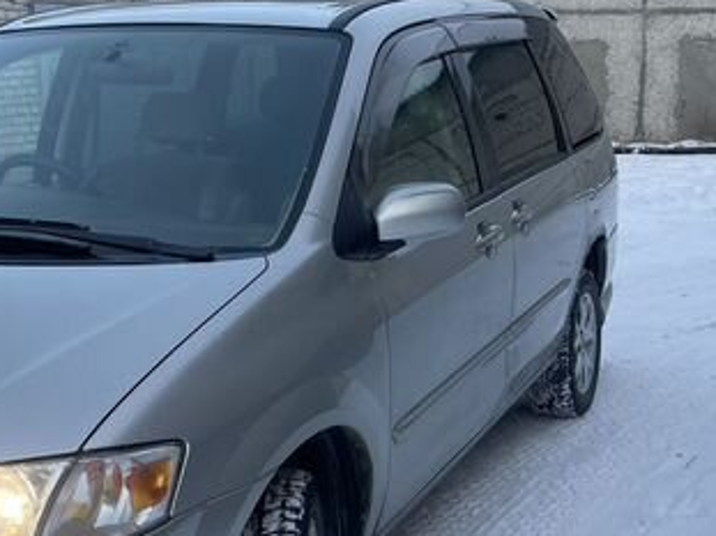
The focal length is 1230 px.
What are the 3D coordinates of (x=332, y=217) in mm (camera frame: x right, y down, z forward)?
(-58, -121, 3034)

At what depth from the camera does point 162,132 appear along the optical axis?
3.37 metres

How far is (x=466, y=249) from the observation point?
369 cm

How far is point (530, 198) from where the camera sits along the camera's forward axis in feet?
14.4

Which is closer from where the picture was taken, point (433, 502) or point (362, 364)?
point (362, 364)

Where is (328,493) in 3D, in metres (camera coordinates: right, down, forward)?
(-0.07, 0.56, 3.02)

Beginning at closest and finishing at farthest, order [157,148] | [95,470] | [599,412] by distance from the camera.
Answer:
[95,470]
[157,148]
[599,412]

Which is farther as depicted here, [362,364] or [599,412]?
[599,412]

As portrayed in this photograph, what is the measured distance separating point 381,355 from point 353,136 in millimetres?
584

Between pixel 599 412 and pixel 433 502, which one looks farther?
pixel 599 412

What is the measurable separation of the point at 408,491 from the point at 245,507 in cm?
95

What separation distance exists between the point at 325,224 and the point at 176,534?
976mm

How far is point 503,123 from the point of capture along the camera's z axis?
4.34 m

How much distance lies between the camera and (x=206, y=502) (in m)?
2.35

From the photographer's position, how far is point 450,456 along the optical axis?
12.1ft

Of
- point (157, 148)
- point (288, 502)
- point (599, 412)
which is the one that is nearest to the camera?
point (288, 502)

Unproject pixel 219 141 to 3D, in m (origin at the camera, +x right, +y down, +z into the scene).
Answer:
(-0.35, -0.33, 3.29)

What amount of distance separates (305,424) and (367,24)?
1.44 metres

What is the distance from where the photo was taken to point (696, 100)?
59.6 ft

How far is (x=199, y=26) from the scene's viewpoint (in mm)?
3679

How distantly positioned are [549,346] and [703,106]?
1442 centimetres

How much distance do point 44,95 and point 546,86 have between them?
2096 millimetres

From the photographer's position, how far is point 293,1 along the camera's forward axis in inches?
155
